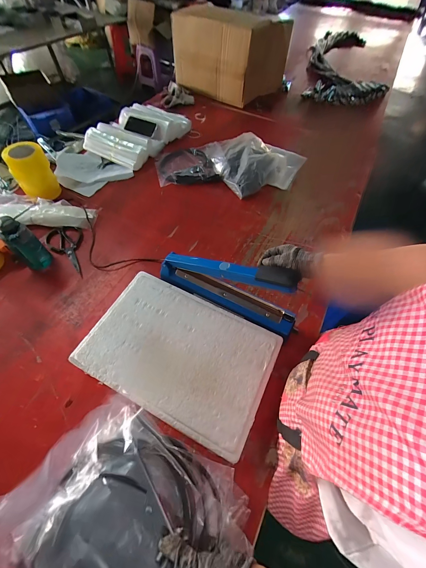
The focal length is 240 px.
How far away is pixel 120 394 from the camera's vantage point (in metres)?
0.515

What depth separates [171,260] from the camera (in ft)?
2.109

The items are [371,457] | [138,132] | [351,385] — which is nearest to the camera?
[371,457]

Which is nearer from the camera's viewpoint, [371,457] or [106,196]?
[371,457]

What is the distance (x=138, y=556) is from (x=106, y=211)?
90.2 centimetres

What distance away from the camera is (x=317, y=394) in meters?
0.321

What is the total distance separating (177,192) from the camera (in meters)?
0.947

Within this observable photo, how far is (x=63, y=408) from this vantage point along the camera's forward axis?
1.817ft

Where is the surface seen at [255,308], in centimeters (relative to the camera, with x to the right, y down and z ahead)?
(10.6, 6.2, 61.3)

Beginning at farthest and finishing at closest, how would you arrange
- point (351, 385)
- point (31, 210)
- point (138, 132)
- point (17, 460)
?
1. point (138, 132)
2. point (31, 210)
3. point (17, 460)
4. point (351, 385)

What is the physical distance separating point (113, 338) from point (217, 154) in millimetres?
860

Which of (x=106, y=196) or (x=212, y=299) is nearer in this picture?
(x=212, y=299)

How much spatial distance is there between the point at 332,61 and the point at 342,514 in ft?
6.321

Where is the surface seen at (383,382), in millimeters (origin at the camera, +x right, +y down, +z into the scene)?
(168, 97, 241)

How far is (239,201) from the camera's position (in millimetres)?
924

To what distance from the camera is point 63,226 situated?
2.727 ft

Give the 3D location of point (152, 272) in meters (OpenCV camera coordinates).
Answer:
(-0.192, -0.035, 0.774)

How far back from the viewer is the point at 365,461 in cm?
22.3

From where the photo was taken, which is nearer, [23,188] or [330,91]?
[23,188]

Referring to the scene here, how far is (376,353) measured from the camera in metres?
0.271

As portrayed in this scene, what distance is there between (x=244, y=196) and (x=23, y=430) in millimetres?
919

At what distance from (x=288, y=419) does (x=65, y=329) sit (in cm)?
59.2

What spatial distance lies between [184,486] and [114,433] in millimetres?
158
